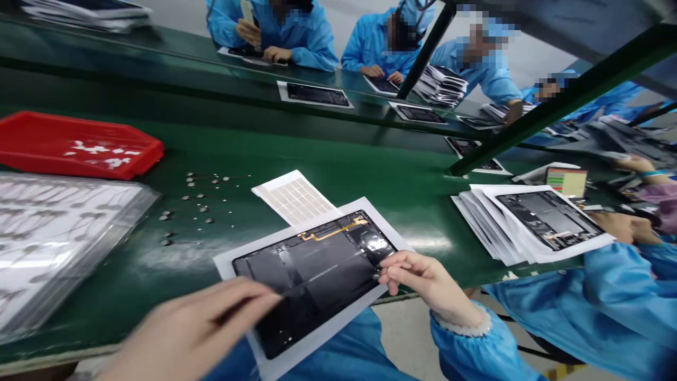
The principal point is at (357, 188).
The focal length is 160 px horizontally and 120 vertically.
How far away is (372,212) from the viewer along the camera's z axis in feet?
1.135

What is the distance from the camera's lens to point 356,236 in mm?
314

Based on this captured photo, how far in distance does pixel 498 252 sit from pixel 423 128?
640 mm

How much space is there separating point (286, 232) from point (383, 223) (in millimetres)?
185

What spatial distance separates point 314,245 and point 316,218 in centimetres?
6.2

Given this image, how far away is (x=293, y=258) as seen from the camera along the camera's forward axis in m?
0.264

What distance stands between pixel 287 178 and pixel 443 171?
46.5 centimetres

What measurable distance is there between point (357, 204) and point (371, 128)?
0.881m

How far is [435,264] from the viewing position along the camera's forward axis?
21.6 cm

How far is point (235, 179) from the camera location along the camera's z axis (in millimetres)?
327

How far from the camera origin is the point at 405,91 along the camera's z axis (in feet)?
2.733

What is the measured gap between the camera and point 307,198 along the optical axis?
32.7 centimetres

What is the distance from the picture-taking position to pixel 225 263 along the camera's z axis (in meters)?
0.236

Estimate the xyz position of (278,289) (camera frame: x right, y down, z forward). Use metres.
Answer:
(-0.112, 0.190, 0.234)

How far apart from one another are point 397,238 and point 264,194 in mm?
279

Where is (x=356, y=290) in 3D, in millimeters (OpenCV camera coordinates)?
(-2, 210, 257)

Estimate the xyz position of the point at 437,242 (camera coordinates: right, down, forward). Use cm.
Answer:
(17.1, 15.2, 35.1)

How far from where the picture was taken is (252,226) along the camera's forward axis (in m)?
0.281
